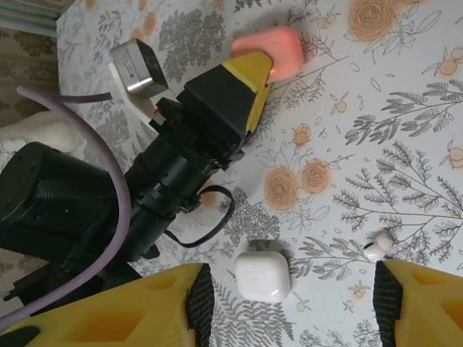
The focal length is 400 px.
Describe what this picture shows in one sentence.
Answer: A black robot arm with a yellow-tipped gripper reaches to a small pink object on a patterned cloth, with a white case and a small white earbud-like item nearby and another gripper's yellow fingers at the bottom edge.
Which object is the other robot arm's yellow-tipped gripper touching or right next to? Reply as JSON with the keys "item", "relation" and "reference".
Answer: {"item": "yellow-tipped gripper", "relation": "next to", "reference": "pink case"}
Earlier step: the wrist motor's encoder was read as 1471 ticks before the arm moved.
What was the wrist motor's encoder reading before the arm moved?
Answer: 1471 ticks
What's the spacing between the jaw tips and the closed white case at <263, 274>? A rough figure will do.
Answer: ~11 inches
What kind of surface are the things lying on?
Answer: They are on a pale cloth printed with flowers and leafy sprigs.
